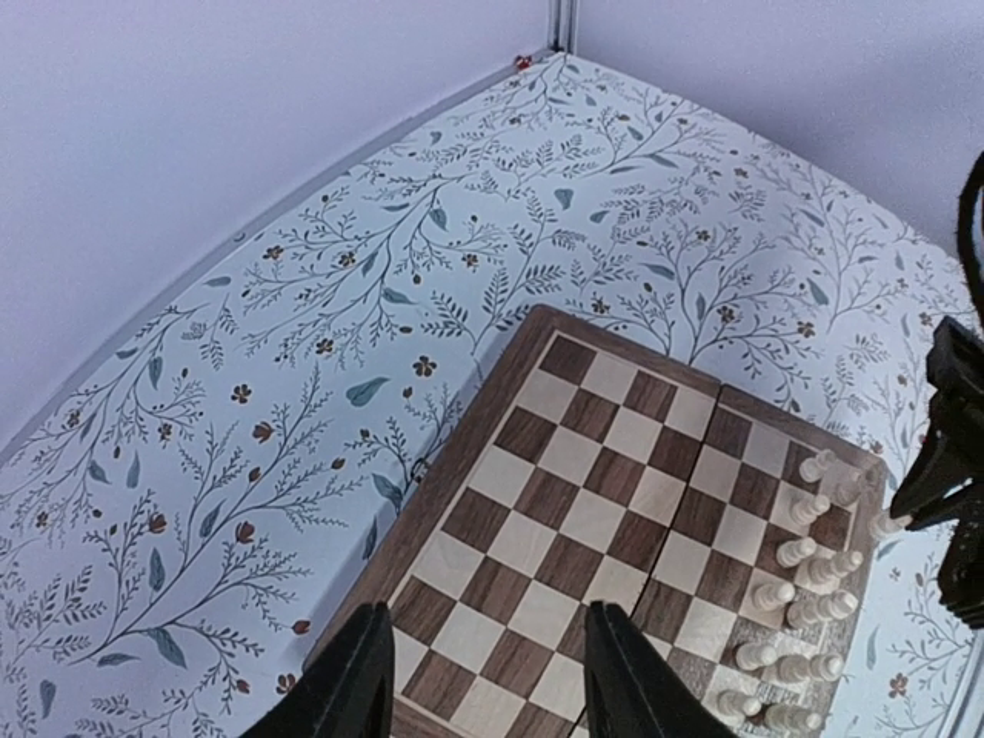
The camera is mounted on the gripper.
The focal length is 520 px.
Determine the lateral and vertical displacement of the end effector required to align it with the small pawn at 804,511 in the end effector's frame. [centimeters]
It's 19.2 centimeters right and 11.1 centimeters down in the gripper's frame.
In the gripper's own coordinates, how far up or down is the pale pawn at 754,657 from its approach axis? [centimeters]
The gripper's vertical error to the pale pawn at 754,657, expressed in its own frame, is 16.3 centimeters down.
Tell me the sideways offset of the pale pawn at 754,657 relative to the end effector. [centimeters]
About 14.8 centimeters right.
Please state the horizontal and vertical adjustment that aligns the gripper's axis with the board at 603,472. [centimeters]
The sideways and vertical offset from the gripper's axis to the board at 603,472 is 6.8 centimeters right and 10.2 centimeters down.
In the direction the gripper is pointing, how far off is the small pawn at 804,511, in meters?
0.143 meters from the fingertips.
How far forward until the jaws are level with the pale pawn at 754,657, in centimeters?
The pale pawn at 754,657: 8.0 centimeters.
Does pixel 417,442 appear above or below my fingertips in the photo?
Pixel 417,442 appears above the fingertips in the photo.
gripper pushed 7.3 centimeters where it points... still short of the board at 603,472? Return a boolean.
true
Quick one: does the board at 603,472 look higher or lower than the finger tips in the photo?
The board at 603,472 is higher in the photo.
